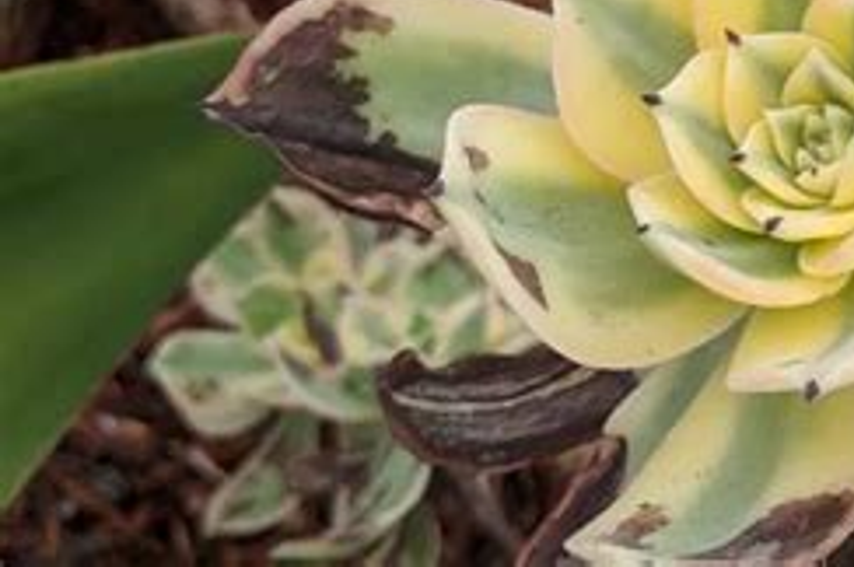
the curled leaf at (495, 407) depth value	65 cm
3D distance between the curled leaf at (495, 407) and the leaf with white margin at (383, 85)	6 cm
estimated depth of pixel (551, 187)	61 cm
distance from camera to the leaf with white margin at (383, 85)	64 cm
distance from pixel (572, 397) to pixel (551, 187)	5 cm
